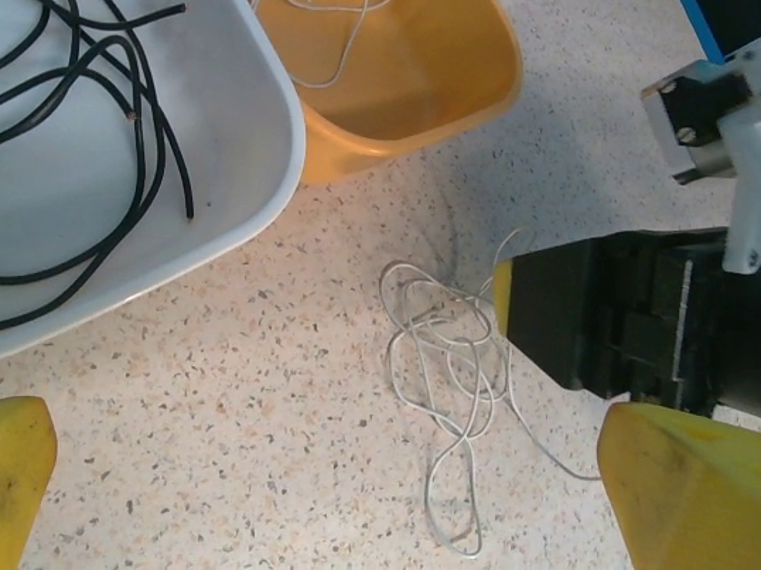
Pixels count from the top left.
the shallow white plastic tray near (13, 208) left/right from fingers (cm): left 11.7
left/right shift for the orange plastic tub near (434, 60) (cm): right 6.4
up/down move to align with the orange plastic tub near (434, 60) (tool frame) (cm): up 1.4
